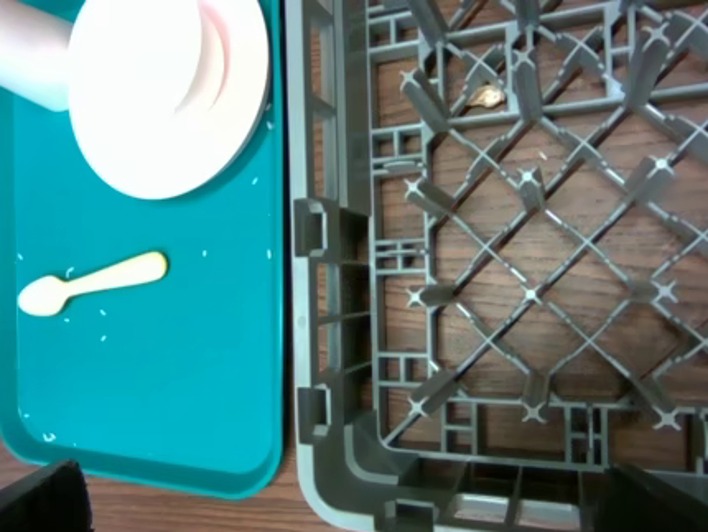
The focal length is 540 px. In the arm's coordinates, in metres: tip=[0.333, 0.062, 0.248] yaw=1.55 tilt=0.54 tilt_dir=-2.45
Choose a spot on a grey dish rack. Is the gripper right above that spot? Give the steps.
Grey dish rack: at (461, 493)
Spot straight below the gripper: (489, 342)
Offset right in the image ≈ -0.007 m
Offset up in the image ≈ -0.075 m
Image right, in the arm's axes = (cos(yaw), sin(yaw)) = (cos(1.55), sin(1.55)) = (0.021, 1.000)
Image up, in the arm's axes = (-sin(yaw), cos(yaw)) = (-1.000, 0.021)
Move = offset right × image right + offset up × image up = -0.007 × (0.021, 1.000) + (-0.075) × (-1.000, 0.021) = (0.075, -0.009) m
New position = tip + move = (0.333, 0.062) + (0.075, -0.009) = (0.408, 0.053) m
Distance to move = √(0.075² + (-0.009)²) = 0.076 m
Lined up (within 0.02 m)? 0.076 ≥ 0.02, so no
